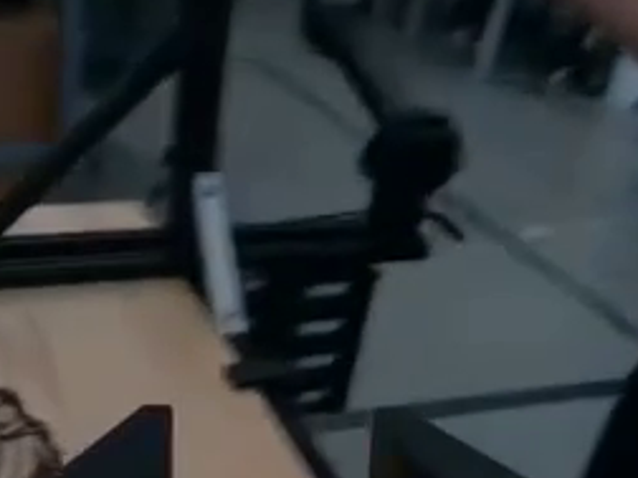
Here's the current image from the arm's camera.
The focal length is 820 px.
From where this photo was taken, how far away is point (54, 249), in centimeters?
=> I'd estimate 78.9 centimeters.
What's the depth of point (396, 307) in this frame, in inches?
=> Estimated at 106.9 inches.
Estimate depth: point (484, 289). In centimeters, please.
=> Somewhere near 294.0 centimeters.
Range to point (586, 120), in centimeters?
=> 520.1 centimeters from the camera.
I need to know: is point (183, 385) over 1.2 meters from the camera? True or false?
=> false
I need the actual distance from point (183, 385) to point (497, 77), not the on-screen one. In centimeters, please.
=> That's roughly 543.2 centimeters.
